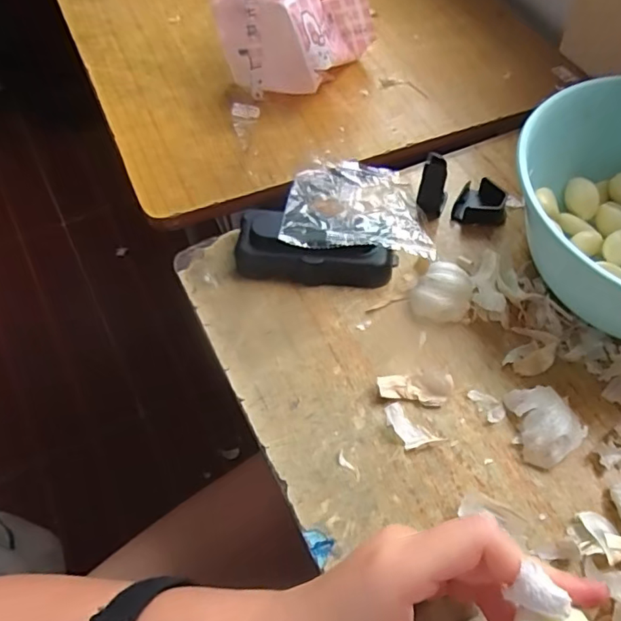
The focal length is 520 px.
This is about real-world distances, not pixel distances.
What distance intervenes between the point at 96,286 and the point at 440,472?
99.9cm

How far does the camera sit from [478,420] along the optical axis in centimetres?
28.9

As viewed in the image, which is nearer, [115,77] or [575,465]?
[575,465]

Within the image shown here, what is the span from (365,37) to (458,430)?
310 millimetres

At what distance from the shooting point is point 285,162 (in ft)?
1.28

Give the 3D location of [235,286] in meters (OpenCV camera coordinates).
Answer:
(-0.045, -0.013, 0.355)

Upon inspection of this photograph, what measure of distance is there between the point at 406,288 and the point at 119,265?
0.91 m

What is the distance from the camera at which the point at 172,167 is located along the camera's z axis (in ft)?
1.27

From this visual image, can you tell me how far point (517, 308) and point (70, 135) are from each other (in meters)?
1.03

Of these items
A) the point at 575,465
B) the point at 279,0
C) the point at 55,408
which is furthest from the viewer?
the point at 55,408

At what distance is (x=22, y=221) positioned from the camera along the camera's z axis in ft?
3.64

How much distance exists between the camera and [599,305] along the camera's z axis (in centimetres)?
28.6

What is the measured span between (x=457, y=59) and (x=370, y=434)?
33.0cm

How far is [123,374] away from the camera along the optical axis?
1154 millimetres

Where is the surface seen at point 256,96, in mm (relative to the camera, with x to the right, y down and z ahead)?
(-35, -157, 423)

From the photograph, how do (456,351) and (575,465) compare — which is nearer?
(575,465)

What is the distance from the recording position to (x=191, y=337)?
1178 mm

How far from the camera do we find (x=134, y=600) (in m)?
0.25

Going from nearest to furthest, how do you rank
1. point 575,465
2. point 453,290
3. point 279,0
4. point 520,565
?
point 520,565
point 575,465
point 453,290
point 279,0

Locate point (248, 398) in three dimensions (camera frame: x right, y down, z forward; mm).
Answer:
(-33, 52, 309)

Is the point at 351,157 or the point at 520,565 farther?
the point at 351,157

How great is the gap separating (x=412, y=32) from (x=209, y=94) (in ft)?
0.58

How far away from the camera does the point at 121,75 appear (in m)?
0.43
